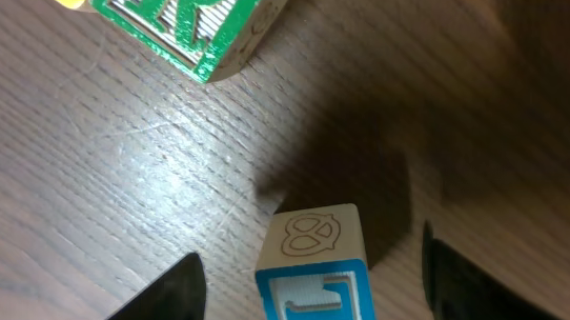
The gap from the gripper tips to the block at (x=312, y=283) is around 0.5 cm.
